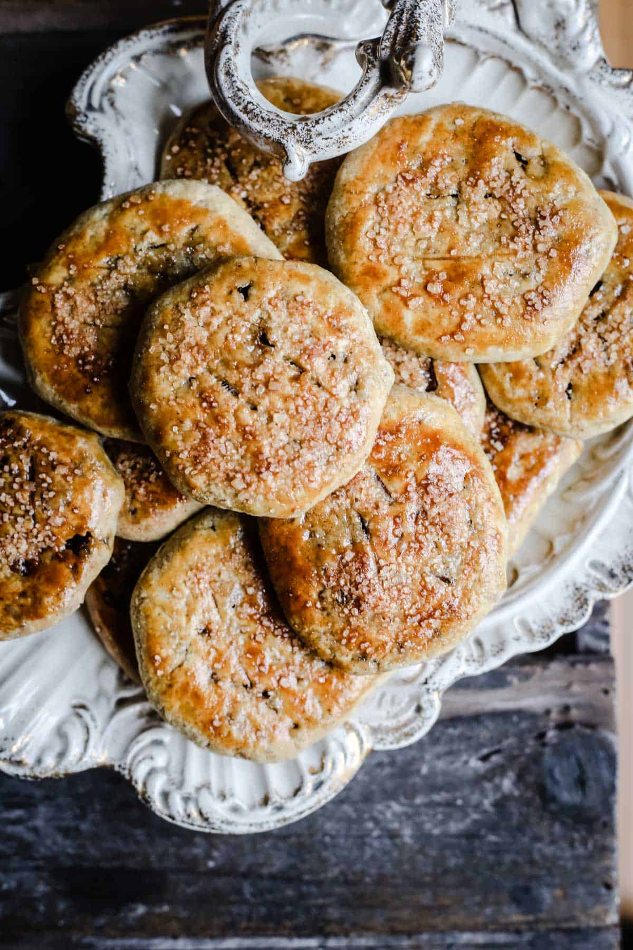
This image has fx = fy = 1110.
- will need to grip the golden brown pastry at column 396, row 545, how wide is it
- It's about 73 mm across.
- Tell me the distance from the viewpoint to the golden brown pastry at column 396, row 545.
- It's 302 mm away.
